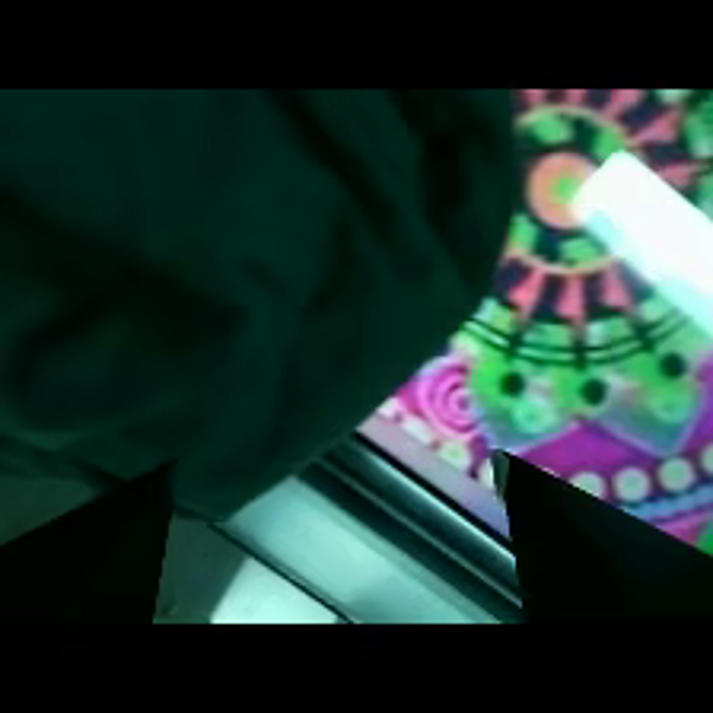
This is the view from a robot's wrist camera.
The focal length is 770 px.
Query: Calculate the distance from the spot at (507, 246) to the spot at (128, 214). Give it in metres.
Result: 0.160 m
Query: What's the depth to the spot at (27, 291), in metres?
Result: 0.323 m
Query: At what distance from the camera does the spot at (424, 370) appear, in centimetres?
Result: 33.2 cm
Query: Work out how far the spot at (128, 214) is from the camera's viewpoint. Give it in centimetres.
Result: 32.3 cm
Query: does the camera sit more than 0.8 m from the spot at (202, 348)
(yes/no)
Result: no
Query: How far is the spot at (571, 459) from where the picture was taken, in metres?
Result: 0.335 m
